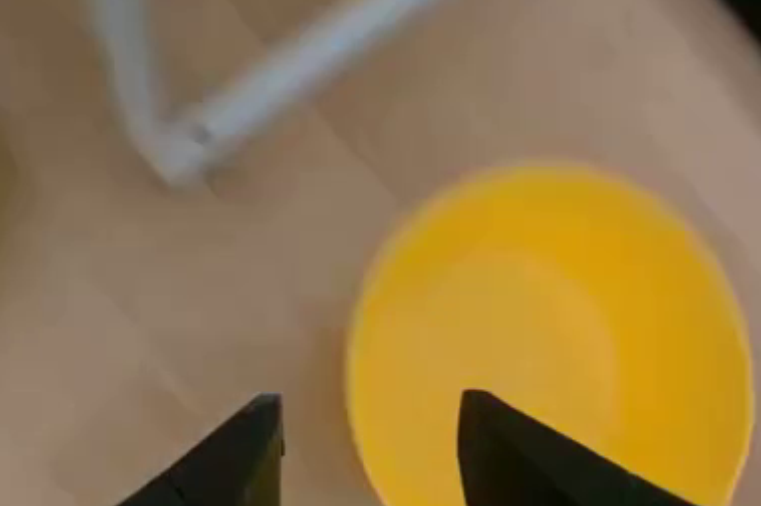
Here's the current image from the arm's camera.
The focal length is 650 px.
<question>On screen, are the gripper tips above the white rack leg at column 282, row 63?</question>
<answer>no</answer>
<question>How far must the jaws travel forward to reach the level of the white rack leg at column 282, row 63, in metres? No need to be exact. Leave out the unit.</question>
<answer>0.14</answer>
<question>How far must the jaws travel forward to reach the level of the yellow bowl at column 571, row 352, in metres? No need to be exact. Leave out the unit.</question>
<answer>0.11</answer>
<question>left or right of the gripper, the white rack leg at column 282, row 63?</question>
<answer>left</answer>
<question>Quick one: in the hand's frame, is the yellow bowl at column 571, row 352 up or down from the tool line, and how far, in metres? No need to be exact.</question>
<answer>down: 0.04</answer>
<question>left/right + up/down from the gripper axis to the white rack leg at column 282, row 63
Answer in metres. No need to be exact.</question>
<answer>left: 0.02 / up: 0.06</answer>
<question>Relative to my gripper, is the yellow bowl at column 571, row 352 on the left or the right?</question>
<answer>right</answer>
